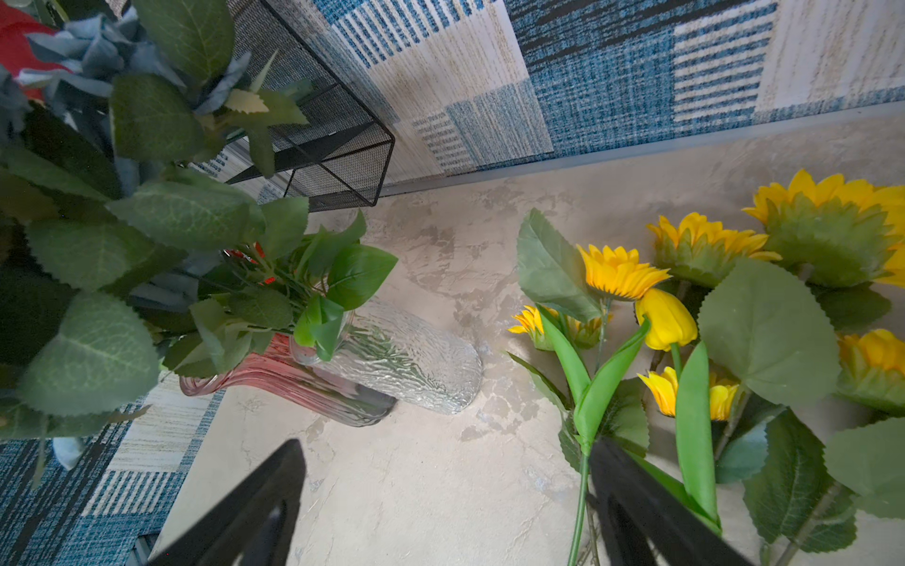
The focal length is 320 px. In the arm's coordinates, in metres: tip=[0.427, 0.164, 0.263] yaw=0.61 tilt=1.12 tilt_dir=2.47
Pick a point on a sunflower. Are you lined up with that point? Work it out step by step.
Sunflower: at (623, 278)
Spot straight below the gripper: (597, 489)
Gap right in the image ≈ 0.066 m
Gap up in the image ≈ 0.131 m
Image right, in the arm's axes = (cos(yaw), sin(yaw)) = (cos(0.61), sin(0.61)) = (0.820, 0.573)
Image up, in the arm's axes = (-sin(yaw), cos(yaw)) = (-0.573, 0.820)
Move = gap right × image right + gap up × image up = 0.066 × (0.820, 0.573) + 0.131 × (-0.573, 0.820) = (-0.021, 0.145) m
Goal = tip + move = (0.427, 0.164) + (-0.021, 0.145) = (0.406, 0.309) m
Distance to move = √((-0.021)² + 0.145²) = 0.147 m
Lined up (within 0.02 m)? 0.147 ≥ 0.02, so no
